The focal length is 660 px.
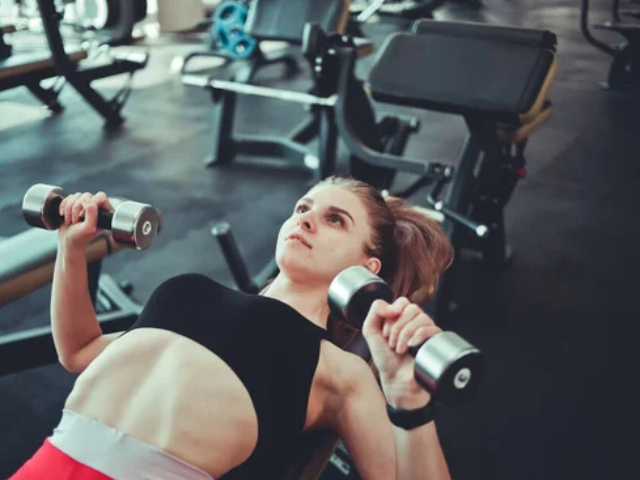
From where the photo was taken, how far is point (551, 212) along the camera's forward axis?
2.99 meters

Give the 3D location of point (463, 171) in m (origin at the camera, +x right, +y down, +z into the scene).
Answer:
(0.45, -0.21, 2.05)

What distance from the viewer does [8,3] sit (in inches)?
246

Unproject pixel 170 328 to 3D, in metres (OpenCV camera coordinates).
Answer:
(-0.22, 0.13, 0.98)

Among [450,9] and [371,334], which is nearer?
[371,334]

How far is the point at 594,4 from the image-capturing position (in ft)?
26.9

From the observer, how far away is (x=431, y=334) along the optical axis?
71cm

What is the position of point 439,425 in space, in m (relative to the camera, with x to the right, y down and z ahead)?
(0.31, 0.48, 1.72)

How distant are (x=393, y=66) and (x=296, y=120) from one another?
7.70 feet

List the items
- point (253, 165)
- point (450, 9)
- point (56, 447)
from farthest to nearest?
point (450, 9) → point (253, 165) → point (56, 447)

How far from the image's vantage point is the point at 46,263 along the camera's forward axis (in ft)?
5.03

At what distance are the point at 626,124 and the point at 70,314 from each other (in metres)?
3.95

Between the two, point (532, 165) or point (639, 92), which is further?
point (639, 92)

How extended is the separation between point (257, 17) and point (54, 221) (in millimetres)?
2690

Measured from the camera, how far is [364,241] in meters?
1.15

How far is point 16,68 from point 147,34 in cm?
318

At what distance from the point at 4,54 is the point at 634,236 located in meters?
3.17

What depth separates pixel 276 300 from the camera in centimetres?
105

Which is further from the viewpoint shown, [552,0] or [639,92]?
[552,0]

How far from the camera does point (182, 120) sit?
13.8 feet

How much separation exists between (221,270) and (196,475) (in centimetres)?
157

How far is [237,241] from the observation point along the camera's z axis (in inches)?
105

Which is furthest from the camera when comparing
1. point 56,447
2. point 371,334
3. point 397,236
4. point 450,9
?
point 450,9
